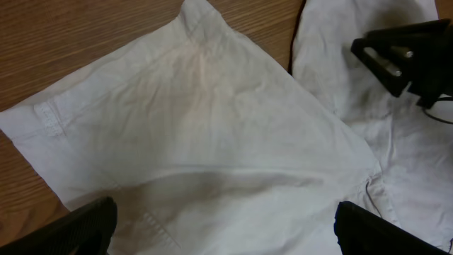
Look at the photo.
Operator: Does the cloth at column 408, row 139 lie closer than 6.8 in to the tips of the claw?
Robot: No
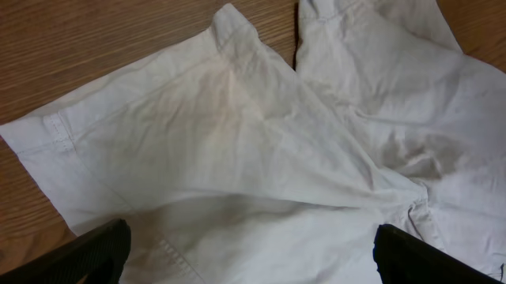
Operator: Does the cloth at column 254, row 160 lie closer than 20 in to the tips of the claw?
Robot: Yes
